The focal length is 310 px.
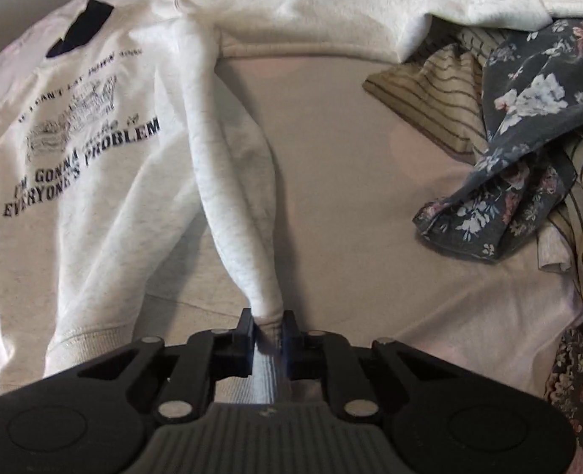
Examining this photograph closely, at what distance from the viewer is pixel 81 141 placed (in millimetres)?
269

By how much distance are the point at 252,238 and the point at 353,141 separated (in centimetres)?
13.4

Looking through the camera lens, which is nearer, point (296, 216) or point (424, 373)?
point (424, 373)

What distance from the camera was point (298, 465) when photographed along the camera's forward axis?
0.043 m

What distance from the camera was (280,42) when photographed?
29.3 centimetres

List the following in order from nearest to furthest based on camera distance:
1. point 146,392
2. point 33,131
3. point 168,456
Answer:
point 168,456
point 146,392
point 33,131

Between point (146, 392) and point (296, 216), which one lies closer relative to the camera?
point (146, 392)

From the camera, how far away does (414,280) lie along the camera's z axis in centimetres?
19.2

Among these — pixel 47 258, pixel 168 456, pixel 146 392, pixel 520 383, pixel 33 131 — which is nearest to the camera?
pixel 168 456

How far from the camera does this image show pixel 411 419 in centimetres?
5.3

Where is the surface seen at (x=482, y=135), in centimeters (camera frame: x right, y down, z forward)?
(14.0, -7.3, 19.1)

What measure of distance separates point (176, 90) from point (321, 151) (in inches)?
5.96

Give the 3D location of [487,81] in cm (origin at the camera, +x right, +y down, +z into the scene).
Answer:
(15.5, -12.0, 19.0)

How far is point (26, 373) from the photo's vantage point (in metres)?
0.176

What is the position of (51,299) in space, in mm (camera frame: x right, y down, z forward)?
(-204, 54, 209)

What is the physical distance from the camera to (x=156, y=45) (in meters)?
0.300

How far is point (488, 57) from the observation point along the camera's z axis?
19.7cm

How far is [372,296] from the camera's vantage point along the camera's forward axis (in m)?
0.193

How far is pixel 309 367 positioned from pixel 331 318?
10.1 cm

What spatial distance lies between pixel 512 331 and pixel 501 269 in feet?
0.142

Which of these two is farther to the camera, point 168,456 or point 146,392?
point 146,392

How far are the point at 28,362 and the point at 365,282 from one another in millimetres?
278

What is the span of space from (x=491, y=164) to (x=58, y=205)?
34.6 cm
